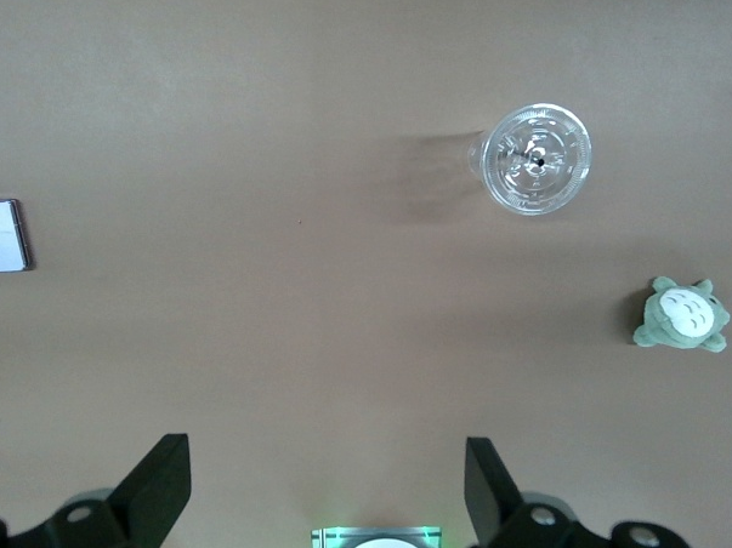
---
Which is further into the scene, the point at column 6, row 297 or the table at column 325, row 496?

table at column 325, row 496

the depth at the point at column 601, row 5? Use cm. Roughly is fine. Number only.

52

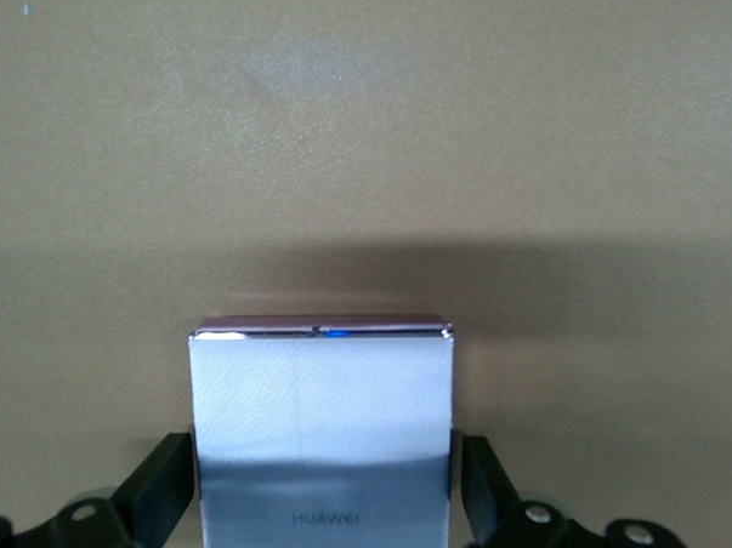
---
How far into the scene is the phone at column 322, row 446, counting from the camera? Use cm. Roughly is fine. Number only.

13

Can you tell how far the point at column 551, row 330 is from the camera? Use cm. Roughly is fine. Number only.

14

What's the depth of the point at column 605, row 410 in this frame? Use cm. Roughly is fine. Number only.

15

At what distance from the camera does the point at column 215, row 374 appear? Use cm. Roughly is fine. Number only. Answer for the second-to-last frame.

63

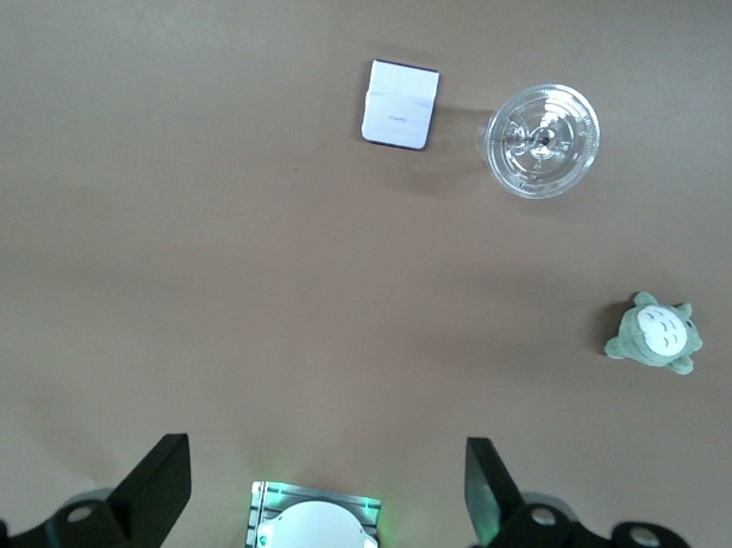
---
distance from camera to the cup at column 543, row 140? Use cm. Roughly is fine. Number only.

42

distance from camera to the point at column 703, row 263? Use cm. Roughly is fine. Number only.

59

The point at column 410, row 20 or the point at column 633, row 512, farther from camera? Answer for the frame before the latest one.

point at column 633, row 512

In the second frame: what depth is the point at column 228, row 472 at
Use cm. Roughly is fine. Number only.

13

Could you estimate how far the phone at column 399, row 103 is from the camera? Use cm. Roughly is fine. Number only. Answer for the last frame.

53

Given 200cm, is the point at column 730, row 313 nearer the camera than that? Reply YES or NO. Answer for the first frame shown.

YES

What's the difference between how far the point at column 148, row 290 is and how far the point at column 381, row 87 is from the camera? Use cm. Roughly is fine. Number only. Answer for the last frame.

9

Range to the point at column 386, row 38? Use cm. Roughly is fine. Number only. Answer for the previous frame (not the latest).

13

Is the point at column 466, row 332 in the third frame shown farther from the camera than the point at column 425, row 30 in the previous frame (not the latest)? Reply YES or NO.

YES

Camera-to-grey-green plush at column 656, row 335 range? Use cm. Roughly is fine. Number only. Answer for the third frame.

55

